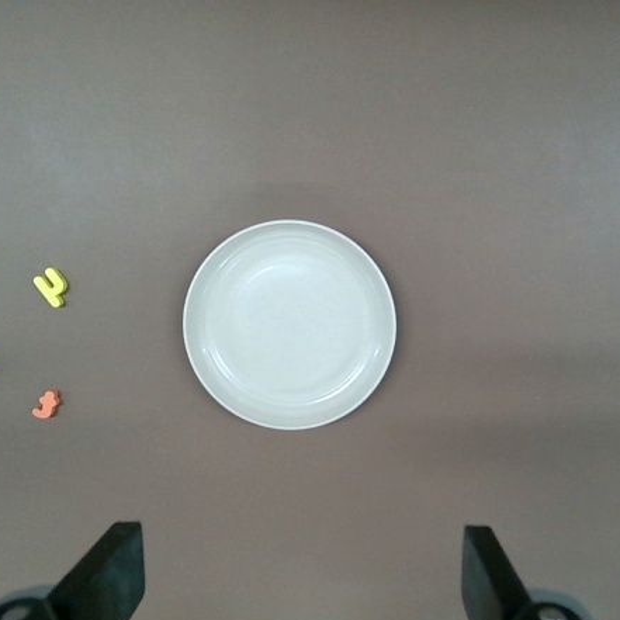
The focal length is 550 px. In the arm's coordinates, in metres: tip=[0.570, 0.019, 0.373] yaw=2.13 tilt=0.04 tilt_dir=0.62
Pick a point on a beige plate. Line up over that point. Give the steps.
Beige plate: pixel (291, 324)
Spot straight below the gripper: (327, 342)
Offset right in the picture ≈ -0.034 m
Offset up in the picture ≈ 0.019 m
Picture right, in the arm's axes = (cos(yaw), sin(yaw)) = (cos(2.13), sin(2.13)) = (-0.531, 0.848)
Picture up, in the arm's axes = (-sin(yaw), cos(yaw)) = (-0.848, -0.531)
Move = offset right × picture right + offset up × picture up = -0.034 × (-0.531, 0.848) + 0.019 × (-0.848, -0.531) = (0.002, -0.039) m
Goal = tip + move = (0.570, 0.019) + (0.002, -0.039) = (0.572, -0.020) m
Length of the move = √(0.002² + (-0.039)²) = 0.039 m
Already lined up (within 0.02 m)? 0.039 ≥ 0.02, so no
